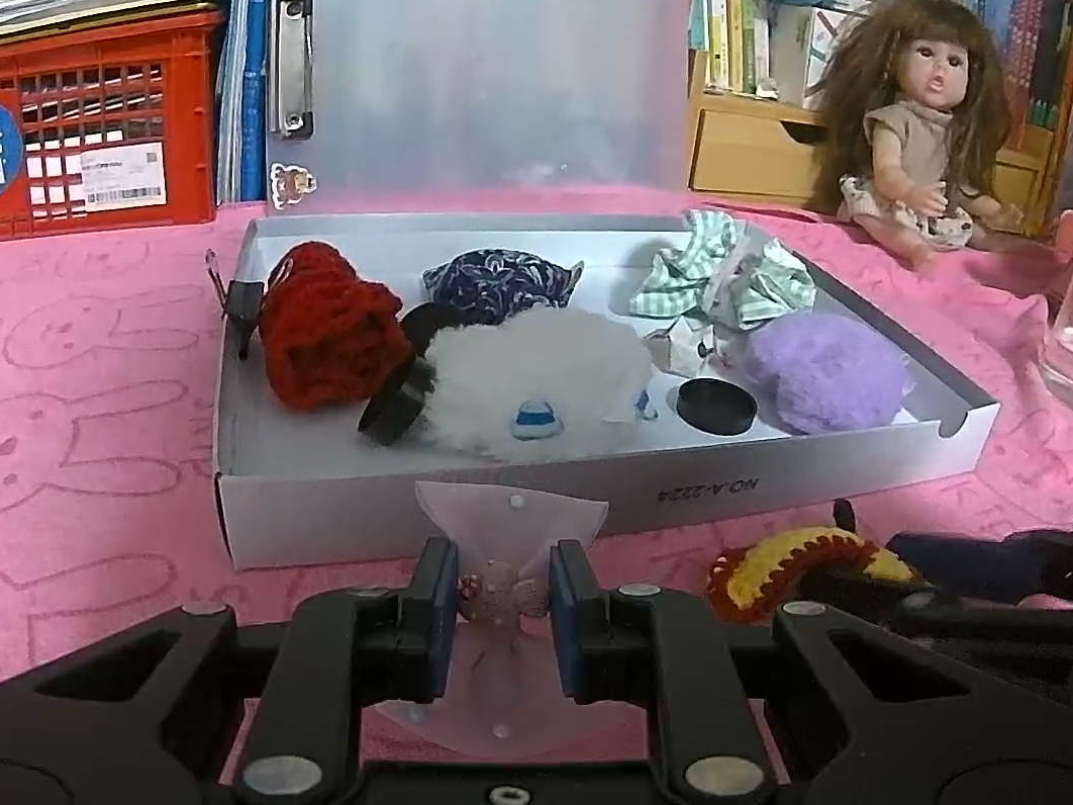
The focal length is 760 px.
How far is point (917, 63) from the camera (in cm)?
53.1
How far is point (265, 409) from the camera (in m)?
0.27
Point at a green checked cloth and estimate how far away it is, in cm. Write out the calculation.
Pixel: (733, 273)
Edge pixels: (653, 260), (812, 279)
Size in the image = sqrt((812 - 653)^2 + (279 - 260)^2) = 160 px
Physical size: about 8.1 cm
Distance = focal length * physical size / size in the image = 760 * 8.1 / 160 = 38.5 cm
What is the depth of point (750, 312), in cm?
34.8
